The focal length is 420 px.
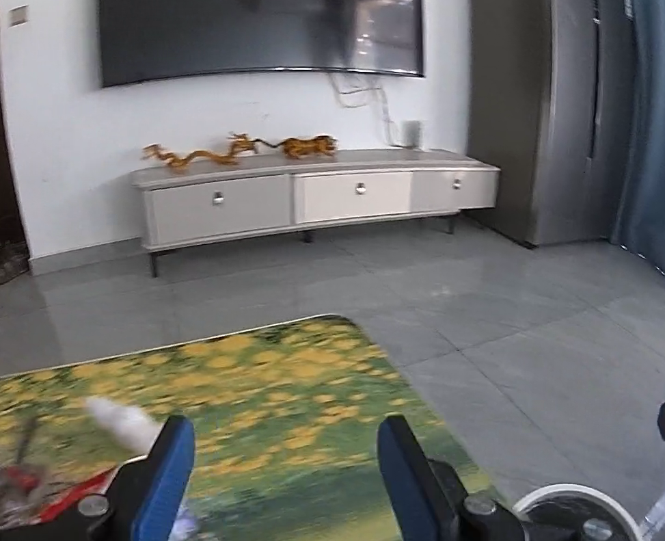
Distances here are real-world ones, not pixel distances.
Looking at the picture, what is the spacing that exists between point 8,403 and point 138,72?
1592 millimetres

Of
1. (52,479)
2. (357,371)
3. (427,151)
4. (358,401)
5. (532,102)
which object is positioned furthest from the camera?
(427,151)

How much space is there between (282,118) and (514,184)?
1.249 metres

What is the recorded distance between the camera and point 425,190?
6.609ft

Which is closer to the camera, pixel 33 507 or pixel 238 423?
pixel 33 507

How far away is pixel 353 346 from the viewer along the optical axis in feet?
1.522

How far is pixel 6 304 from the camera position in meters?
1.404

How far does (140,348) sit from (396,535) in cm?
114.2

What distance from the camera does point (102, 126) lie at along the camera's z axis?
156.2cm

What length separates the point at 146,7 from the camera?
1383 mm

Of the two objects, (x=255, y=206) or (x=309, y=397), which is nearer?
(x=309, y=397)

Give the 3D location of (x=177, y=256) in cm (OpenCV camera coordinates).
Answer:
(-70.2, -7.1, 182.3)

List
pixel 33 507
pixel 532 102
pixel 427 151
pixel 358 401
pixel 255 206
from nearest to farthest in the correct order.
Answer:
pixel 33 507, pixel 358 401, pixel 255 206, pixel 532 102, pixel 427 151

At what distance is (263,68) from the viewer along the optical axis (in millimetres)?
1718

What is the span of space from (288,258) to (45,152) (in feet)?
3.993

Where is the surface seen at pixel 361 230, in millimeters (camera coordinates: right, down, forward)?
(153, -205, 2167)

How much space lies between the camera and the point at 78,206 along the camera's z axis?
165.5 centimetres

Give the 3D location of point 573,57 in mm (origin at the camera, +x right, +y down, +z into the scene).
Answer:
(1232, -1097, 1669)

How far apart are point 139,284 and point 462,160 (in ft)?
5.464

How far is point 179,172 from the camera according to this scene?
1608 mm

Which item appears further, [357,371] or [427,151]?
[427,151]

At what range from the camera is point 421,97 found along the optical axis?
7.048 feet

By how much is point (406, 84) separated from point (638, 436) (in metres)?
1.922
